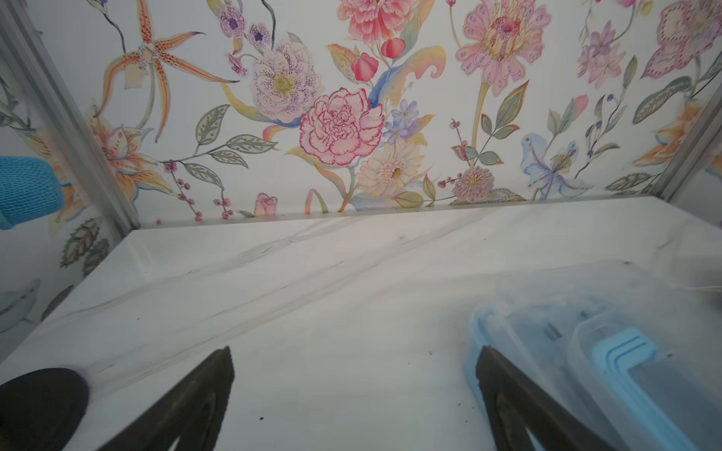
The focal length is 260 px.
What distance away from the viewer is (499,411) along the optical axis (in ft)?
0.281

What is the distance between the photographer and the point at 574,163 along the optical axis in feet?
1.861

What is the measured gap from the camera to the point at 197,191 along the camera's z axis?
19.97 inches

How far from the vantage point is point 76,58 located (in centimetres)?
37.3

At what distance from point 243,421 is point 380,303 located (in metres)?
0.191

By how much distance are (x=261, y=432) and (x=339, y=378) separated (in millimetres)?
83

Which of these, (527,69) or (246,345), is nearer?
(246,345)

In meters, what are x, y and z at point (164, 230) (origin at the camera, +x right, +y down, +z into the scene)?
(-0.376, 0.008, 0.484)

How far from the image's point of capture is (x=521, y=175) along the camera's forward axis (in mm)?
570

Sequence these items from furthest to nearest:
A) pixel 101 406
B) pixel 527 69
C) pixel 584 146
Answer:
pixel 584 146 > pixel 527 69 > pixel 101 406

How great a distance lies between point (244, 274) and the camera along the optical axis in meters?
0.396

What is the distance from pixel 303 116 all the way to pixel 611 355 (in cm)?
46.9

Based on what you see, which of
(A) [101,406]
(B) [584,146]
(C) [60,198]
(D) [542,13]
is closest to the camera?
(C) [60,198]

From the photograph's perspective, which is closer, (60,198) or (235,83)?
(60,198)

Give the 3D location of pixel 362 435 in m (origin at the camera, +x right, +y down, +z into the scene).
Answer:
(0.001, 0.181, 0.241)

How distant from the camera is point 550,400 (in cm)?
7.1

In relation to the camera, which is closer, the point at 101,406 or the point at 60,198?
the point at 60,198

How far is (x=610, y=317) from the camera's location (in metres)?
0.194

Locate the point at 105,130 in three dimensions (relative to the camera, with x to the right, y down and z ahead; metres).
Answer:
(-0.444, -0.153, 0.430)

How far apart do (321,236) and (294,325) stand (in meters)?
0.174

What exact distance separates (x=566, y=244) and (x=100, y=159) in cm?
83.3

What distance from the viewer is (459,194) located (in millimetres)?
578

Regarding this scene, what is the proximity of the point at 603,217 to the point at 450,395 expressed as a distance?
0.495 metres
